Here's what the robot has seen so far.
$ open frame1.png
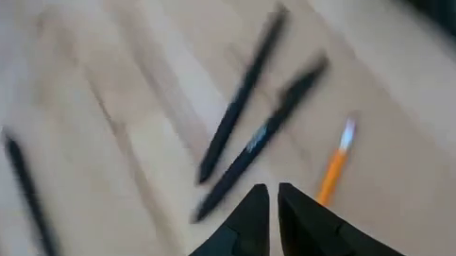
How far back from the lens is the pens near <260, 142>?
Its depth is about 0.204 m.
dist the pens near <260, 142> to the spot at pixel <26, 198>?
About 0.211 m, straight-line.
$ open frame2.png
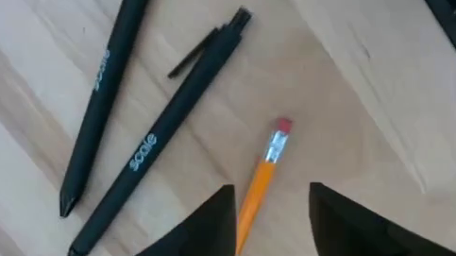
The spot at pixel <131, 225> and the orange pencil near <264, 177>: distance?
My estimate is 0.064 m.
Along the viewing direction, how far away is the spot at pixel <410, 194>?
I'd estimate 0.123 m.
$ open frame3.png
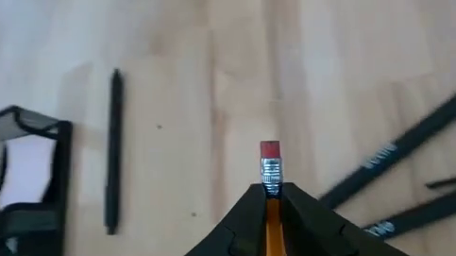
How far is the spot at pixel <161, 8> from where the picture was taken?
0.274 m, roughly.
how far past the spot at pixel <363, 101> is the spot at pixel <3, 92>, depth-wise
I'd say 0.218 m.
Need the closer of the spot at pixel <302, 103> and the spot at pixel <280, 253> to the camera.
That would be the spot at pixel <280, 253>.
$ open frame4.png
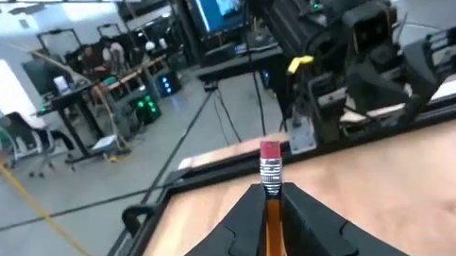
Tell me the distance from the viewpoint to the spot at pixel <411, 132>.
Roughly 0.548 m from the viewpoint.
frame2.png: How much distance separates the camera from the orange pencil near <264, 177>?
Somewhere near 0.126 m.
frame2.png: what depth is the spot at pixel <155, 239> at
Close to 0.138 m.
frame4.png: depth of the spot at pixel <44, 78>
I'd say 3.883 m.
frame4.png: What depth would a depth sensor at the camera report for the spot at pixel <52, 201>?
Approximately 3.287 m.
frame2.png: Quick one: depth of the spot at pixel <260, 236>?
Looks like 0.133 m.
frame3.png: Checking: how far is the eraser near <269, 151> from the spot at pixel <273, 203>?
I get 0.018 m.
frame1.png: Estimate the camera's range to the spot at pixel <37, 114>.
Somewhere near 0.287 m.
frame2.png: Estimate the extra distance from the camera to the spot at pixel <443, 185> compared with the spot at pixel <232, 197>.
I'd say 0.026 m.
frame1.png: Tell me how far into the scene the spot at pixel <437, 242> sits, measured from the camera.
The camera is 0.155 m from the spot at pixel <437, 242>.
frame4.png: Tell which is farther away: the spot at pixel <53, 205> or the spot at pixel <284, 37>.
The farther one is the spot at pixel <53, 205>.
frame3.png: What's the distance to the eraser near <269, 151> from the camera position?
The depth is 0.105 m.
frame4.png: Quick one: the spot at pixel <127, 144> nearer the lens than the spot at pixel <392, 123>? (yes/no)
No.
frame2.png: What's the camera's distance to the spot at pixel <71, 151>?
It's 0.137 m away.
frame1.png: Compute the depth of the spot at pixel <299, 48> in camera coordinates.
Depth: 0.212 m.
